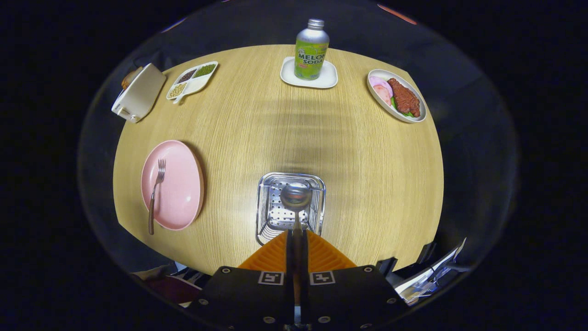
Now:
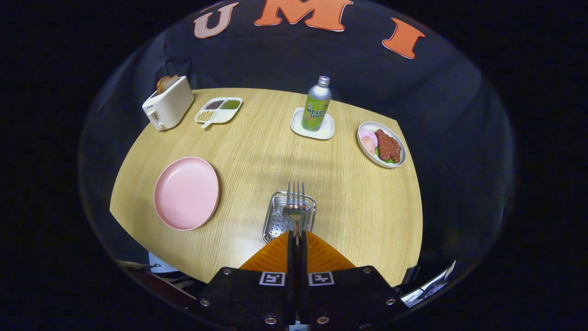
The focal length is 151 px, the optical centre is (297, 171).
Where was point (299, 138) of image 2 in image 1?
[293, 89]
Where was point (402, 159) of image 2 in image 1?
[422, 114]
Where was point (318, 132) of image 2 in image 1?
[317, 81]
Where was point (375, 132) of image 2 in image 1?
[388, 81]
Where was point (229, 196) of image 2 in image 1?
[216, 177]
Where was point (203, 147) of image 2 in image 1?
[179, 125]
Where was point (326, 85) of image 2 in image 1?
[320, 27]
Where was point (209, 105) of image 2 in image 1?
[181, 79]
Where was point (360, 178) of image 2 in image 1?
[377, 136]
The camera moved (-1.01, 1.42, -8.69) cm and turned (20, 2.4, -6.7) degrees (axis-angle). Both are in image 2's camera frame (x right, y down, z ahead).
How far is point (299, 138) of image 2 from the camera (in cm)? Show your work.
Match in image 1: (293, 89)
Lens distortion: too large to triangulate
Estimated depth ≈ 42.2 cm
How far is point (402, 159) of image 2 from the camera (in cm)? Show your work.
Match in image 1: (422, 114)
Lens distortion: too large to triangulate
Estimated depth ≈ 39.8 cm
